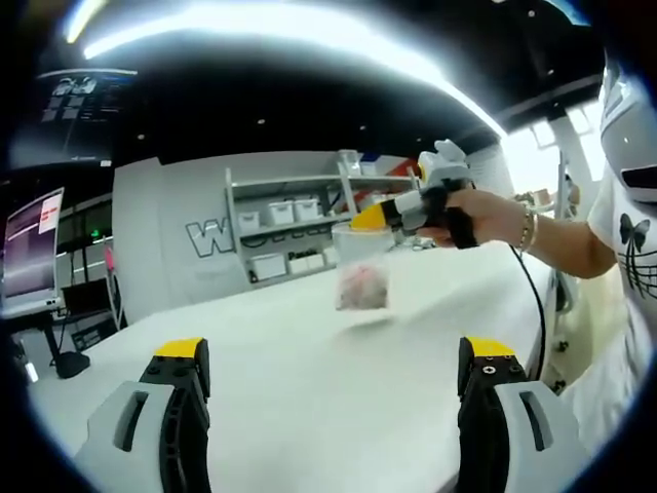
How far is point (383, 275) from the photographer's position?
0.257 meters

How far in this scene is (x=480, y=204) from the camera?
0.218 m

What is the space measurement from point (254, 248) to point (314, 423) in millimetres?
2638

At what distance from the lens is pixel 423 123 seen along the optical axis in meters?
3.398

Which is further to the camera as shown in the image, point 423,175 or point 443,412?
point 423,175

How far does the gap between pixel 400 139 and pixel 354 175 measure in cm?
181.3

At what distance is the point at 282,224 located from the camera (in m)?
2.321

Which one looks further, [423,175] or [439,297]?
[439,297]

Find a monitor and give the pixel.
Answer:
[30, 252]

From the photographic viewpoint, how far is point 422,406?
0.115m

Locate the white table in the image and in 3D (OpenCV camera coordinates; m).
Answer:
(308,391), at (-0.023, 0.130, 0.167)

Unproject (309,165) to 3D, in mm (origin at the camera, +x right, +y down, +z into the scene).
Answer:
(-407, -1372, 3404)

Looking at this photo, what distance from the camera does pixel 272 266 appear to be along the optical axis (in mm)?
2415

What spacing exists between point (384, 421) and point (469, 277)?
1.316 feet

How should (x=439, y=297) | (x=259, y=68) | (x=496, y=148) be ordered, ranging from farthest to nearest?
1. (x=496, y=148)
2. (x=259, y=68)
3. (x=439, y=297)

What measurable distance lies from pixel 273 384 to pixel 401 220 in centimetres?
23.2

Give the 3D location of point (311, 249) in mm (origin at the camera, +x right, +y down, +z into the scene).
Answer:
(-301, 0, 2899)

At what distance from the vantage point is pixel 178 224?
2295mm

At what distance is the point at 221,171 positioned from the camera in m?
2.695

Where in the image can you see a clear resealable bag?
[361,275]
